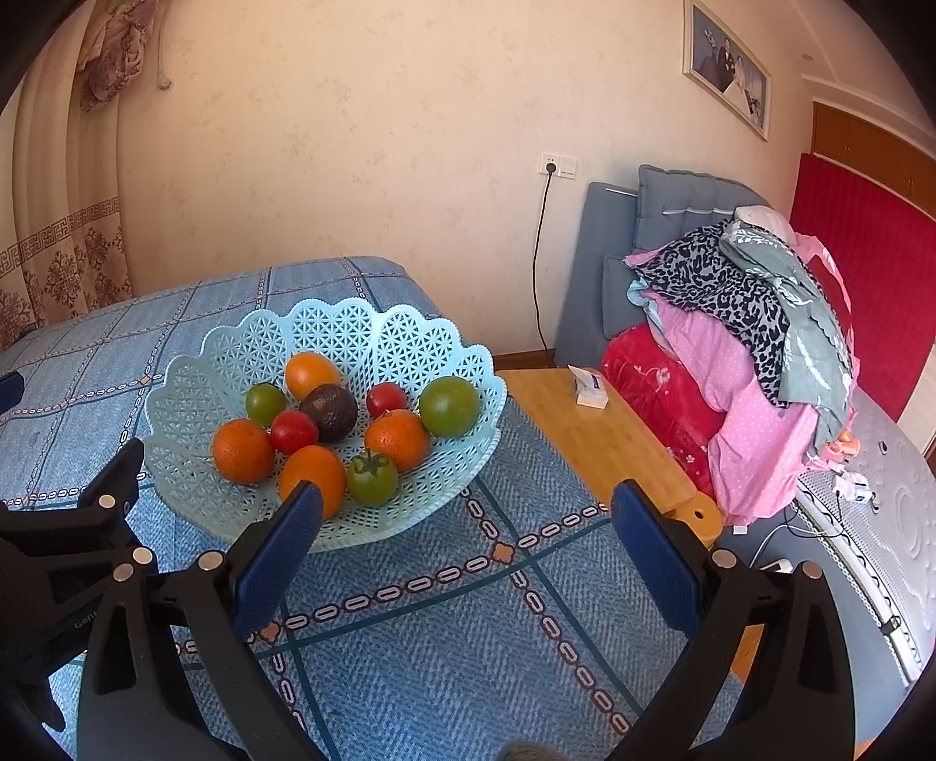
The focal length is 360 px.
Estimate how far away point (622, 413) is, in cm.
99.7
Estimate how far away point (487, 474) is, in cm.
21.5
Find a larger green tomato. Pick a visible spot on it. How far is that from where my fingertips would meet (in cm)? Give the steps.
Where the fingertips would meet: at (467, 483), depth ≈ 12.9 cm
Larger green tomato: at (449, 407), depth ≈ 19.0 cm
Forward = object depth − fingertip depth = 19.0 − 12.9 = 6.1 cm
Right of the fingertips ≈ -0.9 cm
Down from the fingertips ≈ -2.4 cm
Straight-line distance = √(forward² + right² + down²) = √(6.1² + (-0.9)² + (-2.4)²) = 6.6 cm
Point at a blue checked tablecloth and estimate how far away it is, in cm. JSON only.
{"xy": [445, 656], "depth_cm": 12.3}
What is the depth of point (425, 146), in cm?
96.0
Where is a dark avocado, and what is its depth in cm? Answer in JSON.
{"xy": [329, 411], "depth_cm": 20.4}
